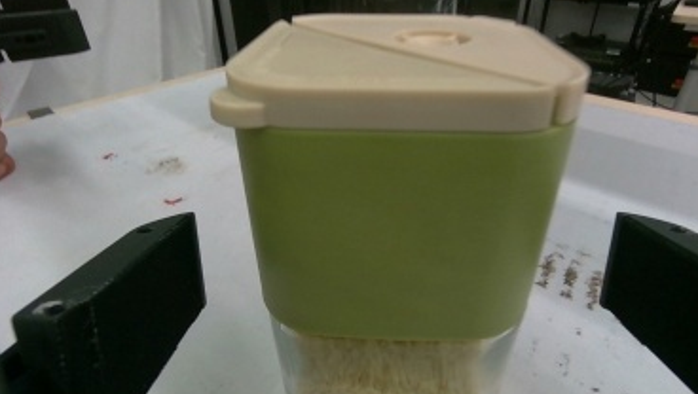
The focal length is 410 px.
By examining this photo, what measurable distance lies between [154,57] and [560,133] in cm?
171.0

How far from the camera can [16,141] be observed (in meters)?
0.350

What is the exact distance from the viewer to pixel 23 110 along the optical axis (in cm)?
135.2

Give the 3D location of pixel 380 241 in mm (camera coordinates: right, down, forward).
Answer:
(6, 8, 73)

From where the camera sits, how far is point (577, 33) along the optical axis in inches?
112.84

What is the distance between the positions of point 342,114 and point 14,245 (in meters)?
0.255

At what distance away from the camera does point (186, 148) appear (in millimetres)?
330

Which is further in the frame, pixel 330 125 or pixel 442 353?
pixel 442 353

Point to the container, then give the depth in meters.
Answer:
(399, 182), 0.066 meters

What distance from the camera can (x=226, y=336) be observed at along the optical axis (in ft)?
0.583

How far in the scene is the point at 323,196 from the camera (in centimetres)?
6.9

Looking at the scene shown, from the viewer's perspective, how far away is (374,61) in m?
0.072

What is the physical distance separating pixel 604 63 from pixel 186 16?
231.4 cm

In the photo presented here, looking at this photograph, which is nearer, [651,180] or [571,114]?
[571,114]

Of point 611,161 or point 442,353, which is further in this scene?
point 611,161

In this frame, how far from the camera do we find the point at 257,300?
0.195 metres

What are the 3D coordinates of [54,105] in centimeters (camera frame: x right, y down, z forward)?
(-98.6, -30.8, 141.0)

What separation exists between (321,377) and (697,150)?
14.01 inches
